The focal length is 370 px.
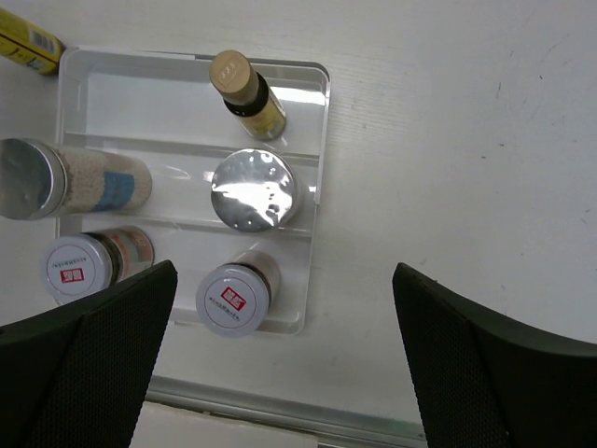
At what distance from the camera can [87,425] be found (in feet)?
0.292

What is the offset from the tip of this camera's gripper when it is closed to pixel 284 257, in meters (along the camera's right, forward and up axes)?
(-0.009, 0.248, -0.013)

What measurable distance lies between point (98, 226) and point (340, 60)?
0.321 m

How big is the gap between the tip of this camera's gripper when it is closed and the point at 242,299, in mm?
167

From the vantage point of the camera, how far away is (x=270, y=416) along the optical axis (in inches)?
16.41

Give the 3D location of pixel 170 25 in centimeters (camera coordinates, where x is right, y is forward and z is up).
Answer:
(-13.9, 39.2, 22.1)

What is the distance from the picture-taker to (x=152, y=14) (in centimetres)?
39.2

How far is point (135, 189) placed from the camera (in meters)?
0.367

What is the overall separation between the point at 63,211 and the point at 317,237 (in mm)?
234

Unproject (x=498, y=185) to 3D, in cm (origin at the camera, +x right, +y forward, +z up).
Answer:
(20.8, 37.7, 4.6)

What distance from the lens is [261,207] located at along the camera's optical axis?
0.800ft

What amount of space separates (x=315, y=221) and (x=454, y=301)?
29.0 cm

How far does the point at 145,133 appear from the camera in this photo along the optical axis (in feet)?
1.298

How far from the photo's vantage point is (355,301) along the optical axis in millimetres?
398

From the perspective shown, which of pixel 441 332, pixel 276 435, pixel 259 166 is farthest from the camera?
pixel 276 435

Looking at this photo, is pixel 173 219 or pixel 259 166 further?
pixel 173 219

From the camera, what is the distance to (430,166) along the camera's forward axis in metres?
0.381

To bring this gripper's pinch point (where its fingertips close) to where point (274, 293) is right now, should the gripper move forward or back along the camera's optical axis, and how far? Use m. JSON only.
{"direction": "forward", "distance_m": 0.203}

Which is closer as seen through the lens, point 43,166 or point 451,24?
point 43,166

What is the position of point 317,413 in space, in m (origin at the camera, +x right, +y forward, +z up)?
(0.021, 0.412, -0.208)

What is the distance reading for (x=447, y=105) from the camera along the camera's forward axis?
0.375 meters

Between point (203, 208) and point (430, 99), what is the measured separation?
26.6 cm

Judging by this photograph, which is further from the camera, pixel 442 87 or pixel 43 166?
pixel 442 87

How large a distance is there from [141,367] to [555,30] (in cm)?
46.3

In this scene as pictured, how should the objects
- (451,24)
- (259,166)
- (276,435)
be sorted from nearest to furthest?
(259,166)
(451,24)
(276,435)

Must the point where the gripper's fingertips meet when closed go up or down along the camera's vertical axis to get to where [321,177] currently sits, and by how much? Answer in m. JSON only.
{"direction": "up", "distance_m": 0.067}

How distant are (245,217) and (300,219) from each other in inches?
5.97
